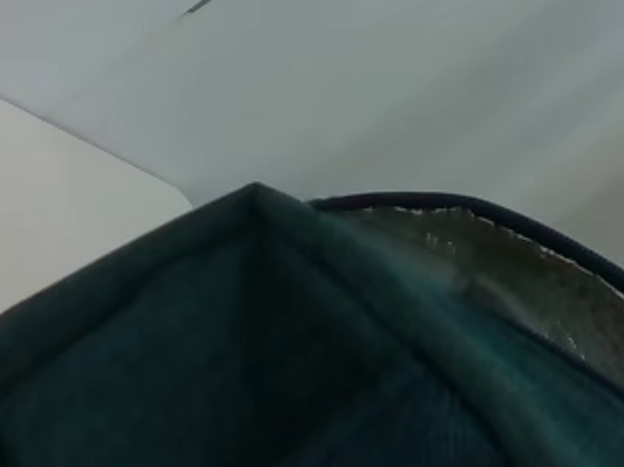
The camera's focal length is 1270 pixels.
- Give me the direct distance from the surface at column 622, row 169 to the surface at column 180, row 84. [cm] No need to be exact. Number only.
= 102
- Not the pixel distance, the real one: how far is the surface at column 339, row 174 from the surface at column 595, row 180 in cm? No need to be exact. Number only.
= 66
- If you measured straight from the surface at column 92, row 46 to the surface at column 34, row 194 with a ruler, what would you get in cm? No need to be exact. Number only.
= 9
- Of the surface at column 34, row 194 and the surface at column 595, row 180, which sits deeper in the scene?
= surface at column 595, row 180
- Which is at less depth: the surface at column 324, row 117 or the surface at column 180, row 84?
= surface at column 180, row 84
